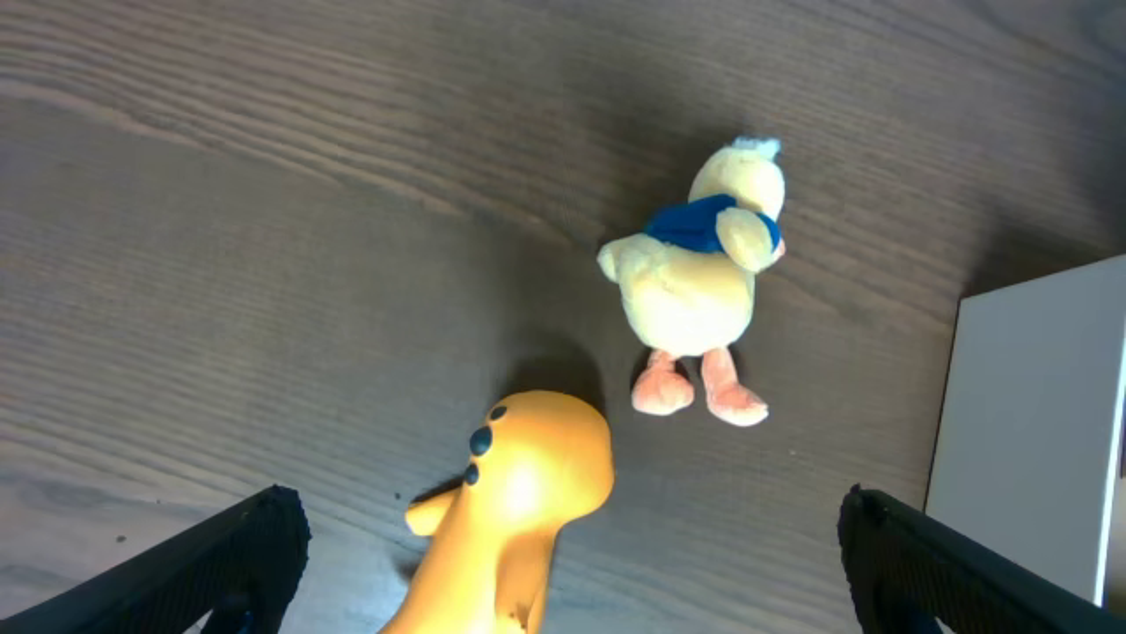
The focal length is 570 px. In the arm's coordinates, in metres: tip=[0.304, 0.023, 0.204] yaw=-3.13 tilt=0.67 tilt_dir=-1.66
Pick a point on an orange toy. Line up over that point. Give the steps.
Orange toy: at (537, 483)
Spot straight below the gripper: (535, 468)
Error right in the picture ~ 0.001 m
Error up in the picture ~ -0.006 m
Picture right, in the arm's axes = (cos(yaw), sin(yaw)) = (cos(-3.13), sin(-3.13)) = (-1.000, -0.012)
Picture up, in the arm's axes = (-sin(yaw), cos(yaw)) = (0.012, -1.000)
Move = error right * picture right + error up * picture up = 0.001 * (-1.000, -0.012) + (-0.006) * (0.012, -1.000) = (-0.001, 0.006) m
Goal = tip + move = (0.304, 0.023) + (-0.001, 0.006) = (0.303, 0.029) m
Length of the move = sqrt((-0.001)**2 + 0.006**2) = 0.006 m
Lined up already (within 0.02 m)? 0.006 < 0.02, so yes
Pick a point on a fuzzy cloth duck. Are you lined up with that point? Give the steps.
Fuzzy cloth duck: at (681, 266)
Spot straight below the gripper: (535, 468)
Error right in the picture ~ 0.065 m
Error up in the picture ~ 0.090 m
Picture right, in the arm's axes = (cos(yaw), sin(yaw)) = (cos(-3.13), sin(-3.13)) = (-1.000, -0.012)
Picture up, in the arm's axes = (-sin(yaw), cos(yaw)) = (0.012, -1.000)
Move = error right * picture right + error up * picture up = 0.065 * (-1.000, -0.012) + 0.090 * (0.012, -1.000) = (-0.064, -0.091) m
Goal = tip + move = (0.304, 0.023) + (-0.064, -0.091) = (0.240, -0.068) m
Length of the move = sqrt((-0.064)**2 + (-0.091)**2) = 0.111 m
Lined up (within 0.02 m)? 0.111 >= 0.02, so no
